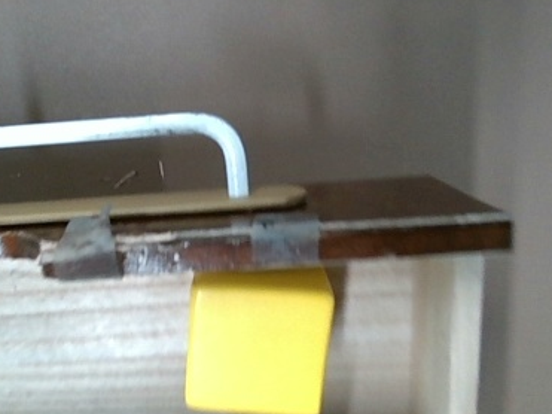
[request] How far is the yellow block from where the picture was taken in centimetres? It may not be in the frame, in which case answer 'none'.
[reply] 19.8 centimetres
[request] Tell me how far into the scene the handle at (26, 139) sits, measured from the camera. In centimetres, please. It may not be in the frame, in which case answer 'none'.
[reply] 19.8 centimetres
